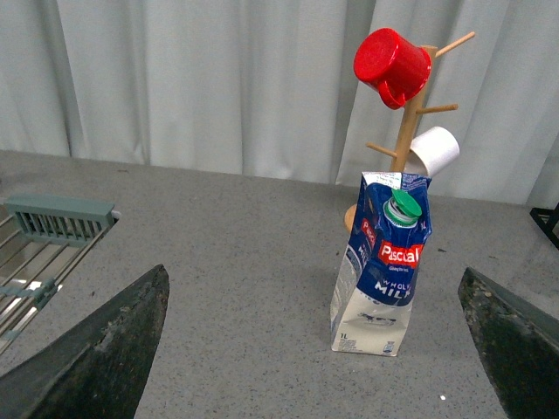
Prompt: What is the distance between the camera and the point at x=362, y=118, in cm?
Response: Its depth is about 63 cm.

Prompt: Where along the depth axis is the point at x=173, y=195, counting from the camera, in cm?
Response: The camera is 66 cm from the point at x=173, y=195.

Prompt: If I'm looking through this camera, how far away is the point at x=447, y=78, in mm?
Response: Around 579 mm.

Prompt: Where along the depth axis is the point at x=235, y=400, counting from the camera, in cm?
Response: Approximately 35 cm.

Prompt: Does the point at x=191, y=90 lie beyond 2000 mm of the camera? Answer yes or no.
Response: No

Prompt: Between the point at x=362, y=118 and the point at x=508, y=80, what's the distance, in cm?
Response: Straight line: 25 cm.

